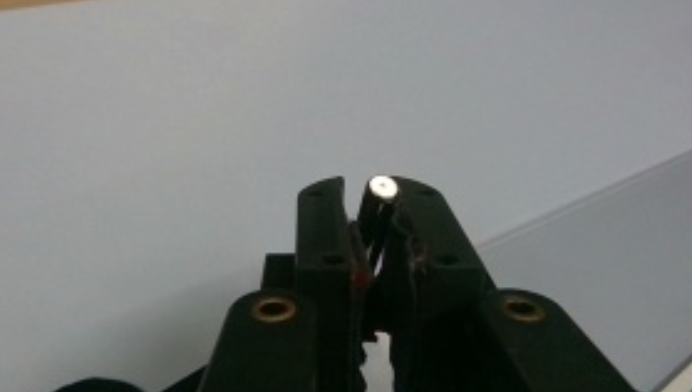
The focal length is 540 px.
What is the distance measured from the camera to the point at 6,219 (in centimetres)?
15.5

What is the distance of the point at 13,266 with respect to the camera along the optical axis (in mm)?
145

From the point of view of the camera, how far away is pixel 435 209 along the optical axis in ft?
0.301

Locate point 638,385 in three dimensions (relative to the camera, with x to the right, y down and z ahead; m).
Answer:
(0.083, 0.054, 0.156)

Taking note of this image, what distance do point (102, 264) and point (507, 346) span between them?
4.89 inches

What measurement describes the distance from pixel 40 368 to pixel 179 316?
0.036m

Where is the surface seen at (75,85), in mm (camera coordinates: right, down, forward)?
(-104, -42, 201)

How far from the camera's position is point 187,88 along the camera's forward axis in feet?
0.696

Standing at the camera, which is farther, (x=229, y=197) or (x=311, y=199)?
(x=229, y=197)

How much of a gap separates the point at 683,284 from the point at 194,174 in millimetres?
171

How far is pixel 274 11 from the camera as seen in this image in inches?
10.33

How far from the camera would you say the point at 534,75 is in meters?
0.264

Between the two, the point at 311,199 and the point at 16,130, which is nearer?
the point at 311,199

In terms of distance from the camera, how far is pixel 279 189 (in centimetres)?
18.4

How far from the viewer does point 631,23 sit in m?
0.325

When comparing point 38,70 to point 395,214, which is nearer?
point 395,214

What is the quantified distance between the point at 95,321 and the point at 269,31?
15.9 centimetres

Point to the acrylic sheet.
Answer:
(683, 234)
